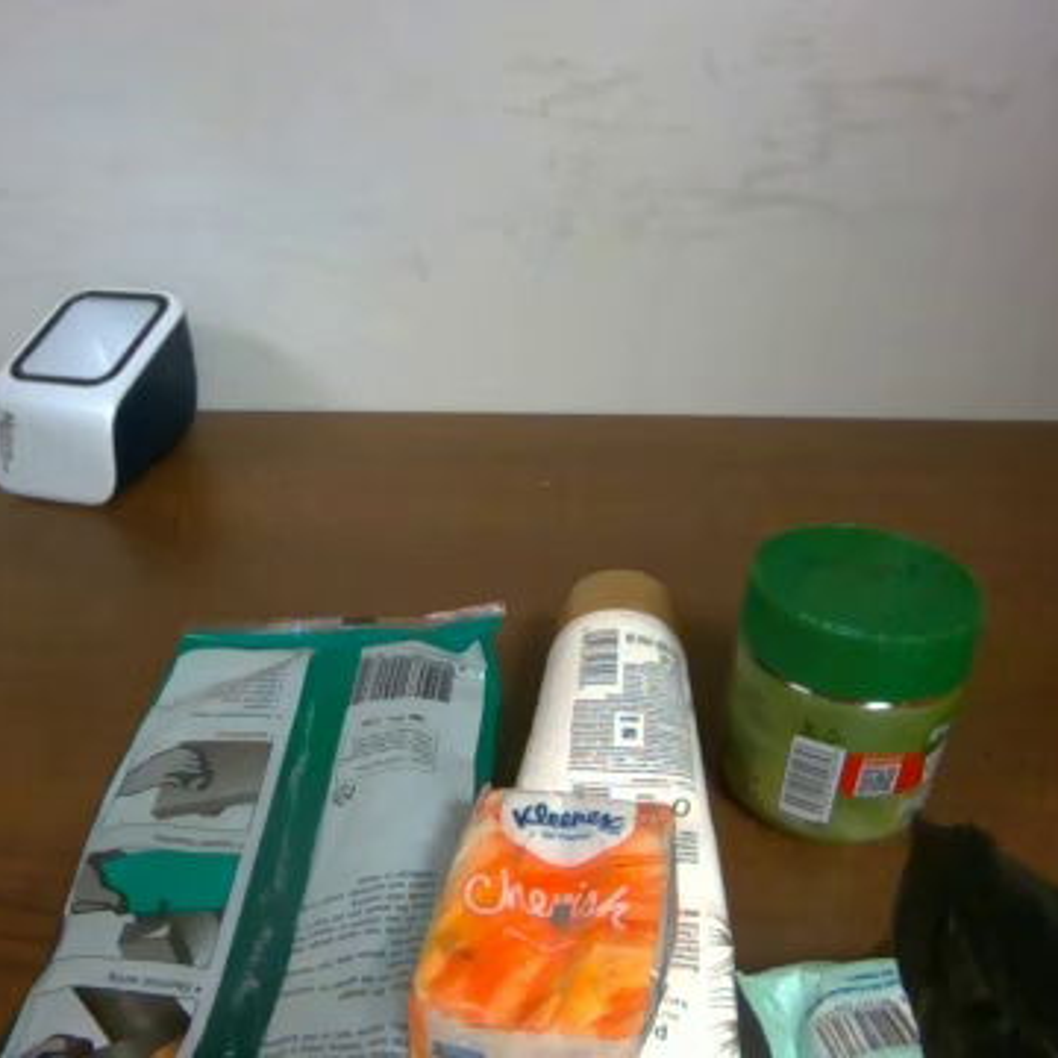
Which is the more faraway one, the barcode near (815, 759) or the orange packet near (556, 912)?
The barcode
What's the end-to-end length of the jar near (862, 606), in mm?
100 millimeters
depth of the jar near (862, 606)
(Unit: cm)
28 centimeters
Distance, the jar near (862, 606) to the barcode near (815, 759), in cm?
5 centimeters
